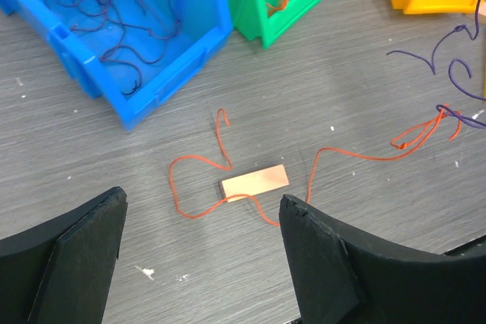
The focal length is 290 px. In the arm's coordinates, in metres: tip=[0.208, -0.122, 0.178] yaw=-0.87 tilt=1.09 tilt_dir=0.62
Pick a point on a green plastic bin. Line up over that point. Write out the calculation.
Green plastic bin: pixel (256, 25)
Where the gripper would land: (178, 213)
Gap right in the picture ≈ 0.083 m
Gap up in the picture ≈ 0.211 m
Picture right, in the arm's axes = (cos(yaw), sin(yaw)) = (cos(-0.87), sin(-0.87)) = (0.645, -0.764)
Picture up, in the arm's axes = (-sin(yaw), cos(yaw)) = (0.764, 0.645)
Move = gap right · picture right + gap up · picture up = 0.083 · (0.645, -0.764) + 0.211 · (0.764, 0.645) = (0.215, 0.073) m
Target = tip + move = (0.208, -0.122) + (0.215, 0.073) = (0.423, -0.049) m
Distance to move = √(0.215² + 0.073²) = 0.227 m
Already lined up (within 0.02 m)? 0.227 ≥ 0.02, so no
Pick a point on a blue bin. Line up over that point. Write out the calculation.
Blue bin: pixel (173, 32)
Where the gripper would land: (178, 213)
Gap right in the picture ≈ -0.011 m
Gap up in the picture ≈ 0.213 m
Picture right, in the arm's axes = (cos(yaw), sin(yaw)) = (cos(-0.87), sin(-0.87)) = (0.645, -0.764)
Picture up, in the arm's axes = (-sin(yaw), cos(yaw)) = (0.764, 0.645)
Move = gap right · picture right + gap up · picture up = -0.011 · (0.645, -0.764) + 0.213 · (0.764, 0.645) = (0.156, 0.146) m
Target = tip + move = (0.208, -0.122) + (0.156, 0.146) = (0.364, 0.024) m
Distance to move = √(0.156² + 0.146²) = 0.214 m
Already lined up (within 0.02 m)? 0.214 ≥ 0.02, so no
